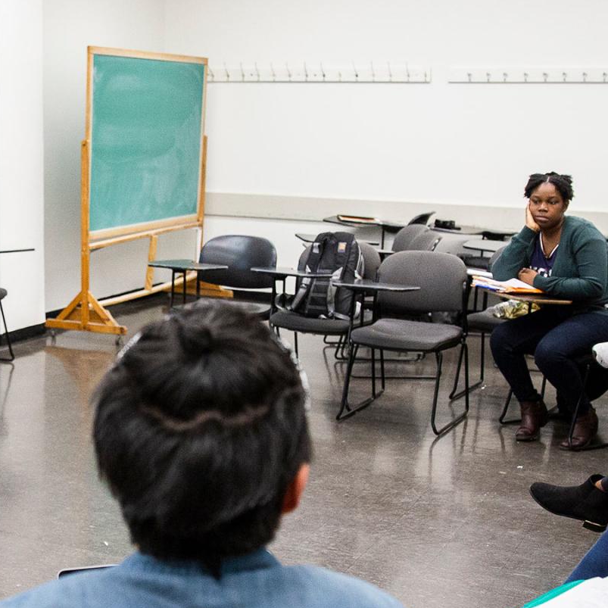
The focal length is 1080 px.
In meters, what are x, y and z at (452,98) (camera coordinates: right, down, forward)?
(1.09, -1.50, 8.11)

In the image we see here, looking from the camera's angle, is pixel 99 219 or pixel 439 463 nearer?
pixel 439 463

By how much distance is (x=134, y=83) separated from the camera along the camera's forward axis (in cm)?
772

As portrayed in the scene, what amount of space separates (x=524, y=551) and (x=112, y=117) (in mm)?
4723

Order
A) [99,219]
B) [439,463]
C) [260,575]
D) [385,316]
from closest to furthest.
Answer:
[260,575]
[439,463]
[385,316]
[99,219]

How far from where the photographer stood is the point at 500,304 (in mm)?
5589

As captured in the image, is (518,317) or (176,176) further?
(176,176)

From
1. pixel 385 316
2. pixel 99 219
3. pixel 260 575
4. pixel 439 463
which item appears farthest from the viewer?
pixel 99 219

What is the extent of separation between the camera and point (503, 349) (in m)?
5.58

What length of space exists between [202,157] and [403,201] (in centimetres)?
166

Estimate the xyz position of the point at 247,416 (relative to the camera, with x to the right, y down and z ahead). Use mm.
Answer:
(-48, 94, 902)

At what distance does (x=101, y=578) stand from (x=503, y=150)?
24.2 ft

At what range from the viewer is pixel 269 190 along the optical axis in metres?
8.92

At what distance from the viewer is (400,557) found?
3.75m

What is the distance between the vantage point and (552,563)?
3.75m

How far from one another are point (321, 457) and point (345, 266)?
4.90ft

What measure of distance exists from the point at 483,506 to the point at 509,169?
13.6ft

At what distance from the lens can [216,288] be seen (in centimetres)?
891

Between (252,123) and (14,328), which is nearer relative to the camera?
(14,328)

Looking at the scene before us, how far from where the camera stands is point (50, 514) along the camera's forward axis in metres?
4.03

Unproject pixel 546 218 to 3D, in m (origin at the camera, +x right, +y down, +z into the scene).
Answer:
(1.19, -0.42, 5.38)

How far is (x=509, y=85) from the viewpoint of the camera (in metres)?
7.91

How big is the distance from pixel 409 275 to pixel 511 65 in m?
2.59
